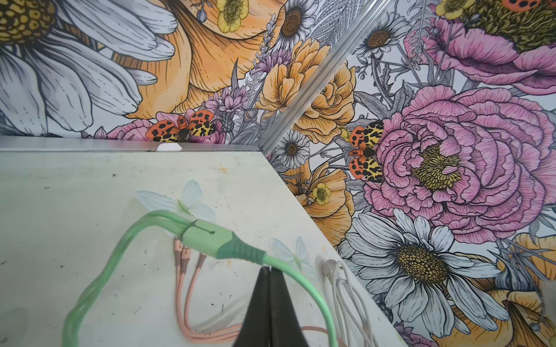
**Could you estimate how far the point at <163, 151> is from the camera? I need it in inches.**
~14.4 in.

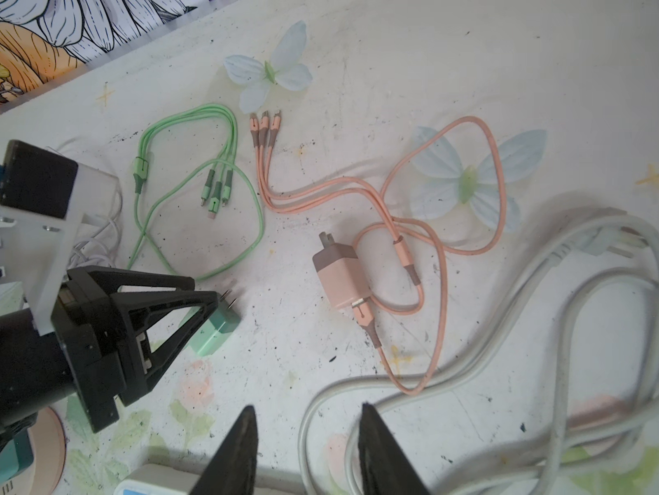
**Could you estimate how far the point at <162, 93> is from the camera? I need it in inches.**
~13.8 in.

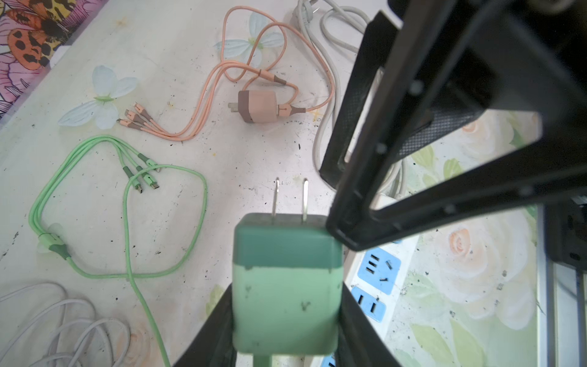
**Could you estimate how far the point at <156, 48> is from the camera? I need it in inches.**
~13.2 in.

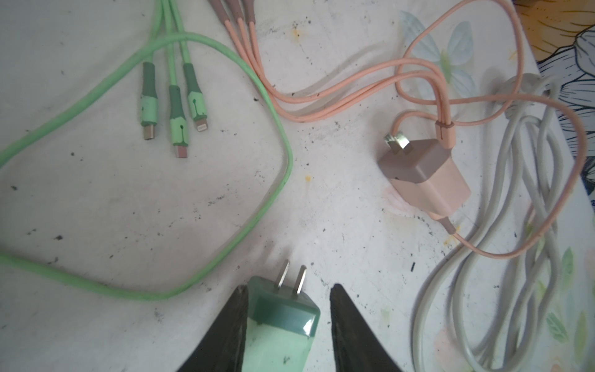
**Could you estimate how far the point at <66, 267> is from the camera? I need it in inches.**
~4.0 in.

